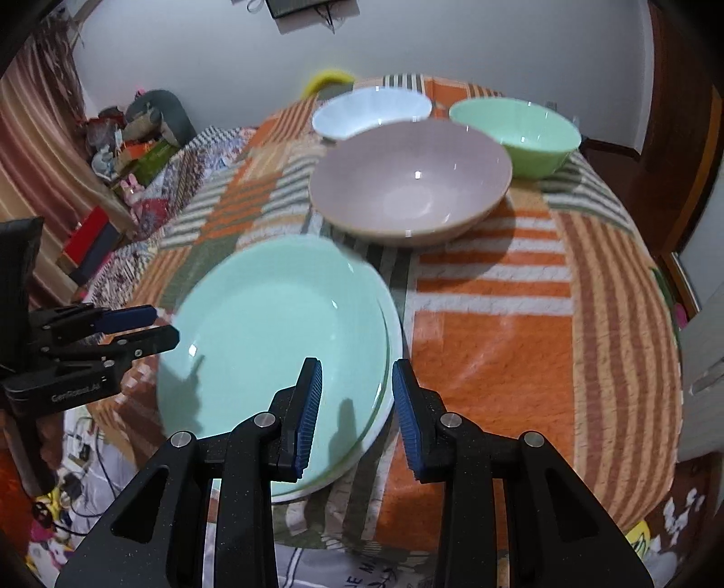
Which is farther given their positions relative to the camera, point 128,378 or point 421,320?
point 128,378

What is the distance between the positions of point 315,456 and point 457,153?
25.1cm

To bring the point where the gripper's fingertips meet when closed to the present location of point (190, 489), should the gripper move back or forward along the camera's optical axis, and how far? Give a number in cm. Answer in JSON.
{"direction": "back", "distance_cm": 7.9}

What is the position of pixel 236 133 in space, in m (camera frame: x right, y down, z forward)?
(-0.428, -0.608, 0.821)

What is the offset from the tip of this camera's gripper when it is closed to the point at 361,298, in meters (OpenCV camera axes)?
(0.003, -0.038, 0.045)

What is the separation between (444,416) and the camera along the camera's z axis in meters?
0.077

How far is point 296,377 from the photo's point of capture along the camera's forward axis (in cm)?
17.1

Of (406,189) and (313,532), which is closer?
(313,532)

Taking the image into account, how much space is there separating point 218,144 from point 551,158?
1009 mm

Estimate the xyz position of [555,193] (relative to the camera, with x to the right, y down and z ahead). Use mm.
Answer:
(190, -101, 199)

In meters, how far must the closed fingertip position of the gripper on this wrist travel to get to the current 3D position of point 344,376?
0.029

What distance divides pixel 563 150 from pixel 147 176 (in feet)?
5.712

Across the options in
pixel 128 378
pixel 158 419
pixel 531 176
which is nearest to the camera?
pixel 158 419

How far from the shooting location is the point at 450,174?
220 millimetres

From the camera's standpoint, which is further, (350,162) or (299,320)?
(350,162)

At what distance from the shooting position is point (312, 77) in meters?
1.128

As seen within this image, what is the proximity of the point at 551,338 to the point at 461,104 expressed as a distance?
266 mm

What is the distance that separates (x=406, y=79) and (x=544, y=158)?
58.8 cm

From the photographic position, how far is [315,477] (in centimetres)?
12.4

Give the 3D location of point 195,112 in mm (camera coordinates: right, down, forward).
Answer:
(-995, -1181, 1244)

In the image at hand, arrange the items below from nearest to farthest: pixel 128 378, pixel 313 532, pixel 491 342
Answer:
pixel 313 532, pixel 491 342, pixel 128 378

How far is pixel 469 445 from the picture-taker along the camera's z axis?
6.4cm

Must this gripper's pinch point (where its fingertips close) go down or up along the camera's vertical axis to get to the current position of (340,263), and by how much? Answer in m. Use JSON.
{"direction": "up", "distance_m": 0.062}

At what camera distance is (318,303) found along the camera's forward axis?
0.195 meters

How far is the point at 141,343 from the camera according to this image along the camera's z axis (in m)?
0.142

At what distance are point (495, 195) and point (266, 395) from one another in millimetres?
199

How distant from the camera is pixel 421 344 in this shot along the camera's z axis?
0.172m
